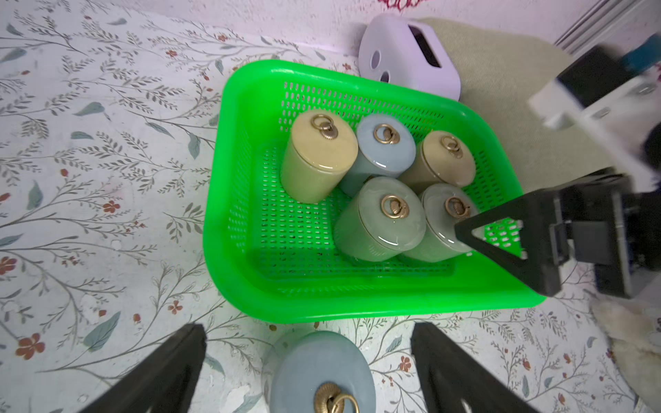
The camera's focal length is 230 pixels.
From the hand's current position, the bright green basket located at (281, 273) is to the left.
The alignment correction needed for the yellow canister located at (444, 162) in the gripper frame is 0.16 meters to the right and 0.00 meters up.
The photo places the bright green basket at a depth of 0.27 meters.
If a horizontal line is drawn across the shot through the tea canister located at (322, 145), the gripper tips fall below it.
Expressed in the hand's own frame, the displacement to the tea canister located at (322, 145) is 0.01 meters to the right, 0.03 meters up and 0.18 meters forward.
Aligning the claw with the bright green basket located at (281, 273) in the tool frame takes 0.04 meters to the left and 0.10 meters down.
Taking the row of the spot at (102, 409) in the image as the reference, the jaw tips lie above it.
